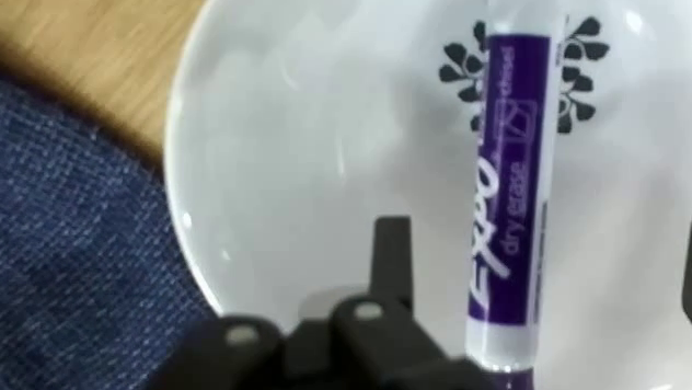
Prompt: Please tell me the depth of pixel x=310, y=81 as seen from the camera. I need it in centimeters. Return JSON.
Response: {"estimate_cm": 18.3}

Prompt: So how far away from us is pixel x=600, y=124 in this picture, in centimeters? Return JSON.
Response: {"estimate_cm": 20.5}

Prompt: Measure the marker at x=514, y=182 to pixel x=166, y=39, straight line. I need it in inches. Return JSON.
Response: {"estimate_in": 3.8}

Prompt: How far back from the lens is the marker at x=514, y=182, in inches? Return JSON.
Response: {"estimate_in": 6.9}

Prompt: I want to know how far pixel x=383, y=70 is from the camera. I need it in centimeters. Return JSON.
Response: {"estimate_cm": 19.4}

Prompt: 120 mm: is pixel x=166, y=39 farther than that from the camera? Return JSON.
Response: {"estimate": true}

